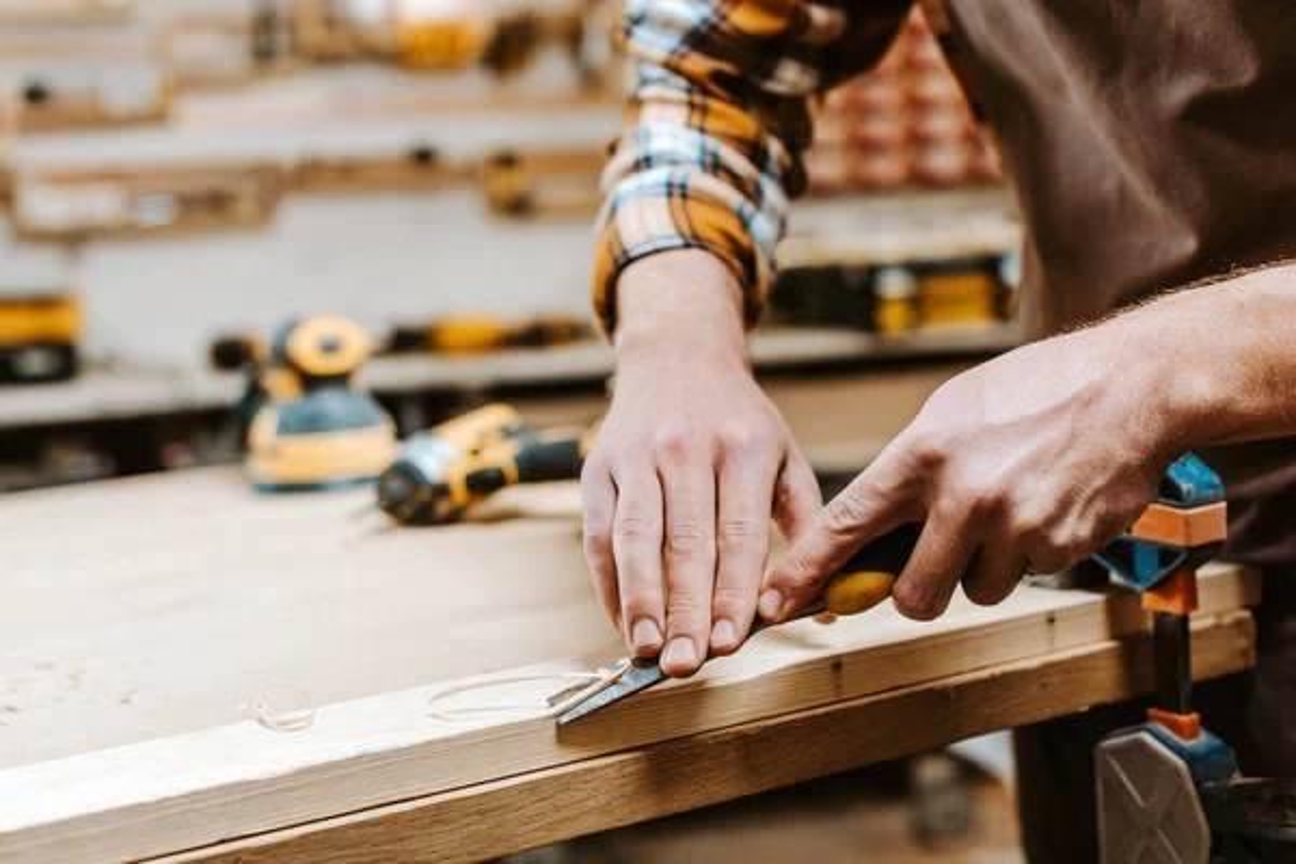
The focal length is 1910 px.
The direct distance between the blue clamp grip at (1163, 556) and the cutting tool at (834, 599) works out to 17.6 cm.
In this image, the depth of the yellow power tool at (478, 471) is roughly 126.1 cm.
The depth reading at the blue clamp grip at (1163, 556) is 90.6 cm.
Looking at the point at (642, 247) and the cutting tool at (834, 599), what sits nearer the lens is the cutting tool at (834, 599).
